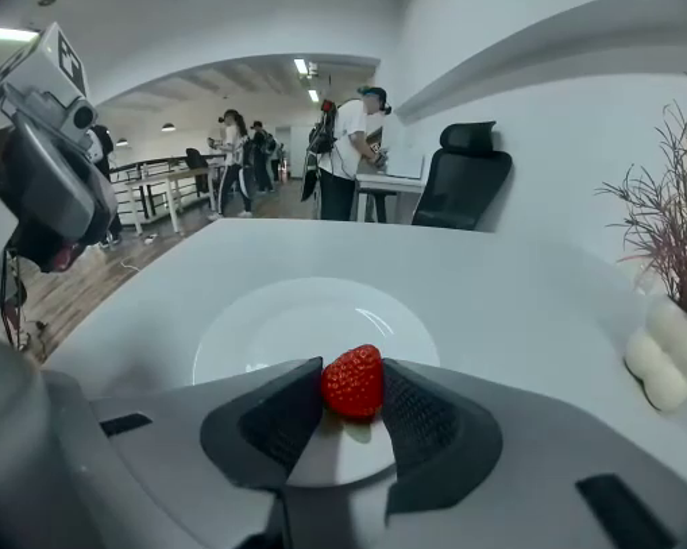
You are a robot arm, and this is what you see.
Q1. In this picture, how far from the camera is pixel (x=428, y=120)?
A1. Estimated at 139 centimetres.

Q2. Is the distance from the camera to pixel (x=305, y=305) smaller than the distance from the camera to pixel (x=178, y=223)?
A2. yes

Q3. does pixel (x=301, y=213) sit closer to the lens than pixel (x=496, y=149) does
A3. no

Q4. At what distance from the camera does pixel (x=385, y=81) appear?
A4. 171 centimetres.

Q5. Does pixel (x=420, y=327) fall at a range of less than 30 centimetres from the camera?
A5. yes

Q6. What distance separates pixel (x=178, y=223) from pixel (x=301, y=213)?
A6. Approximately 195 centimetres.

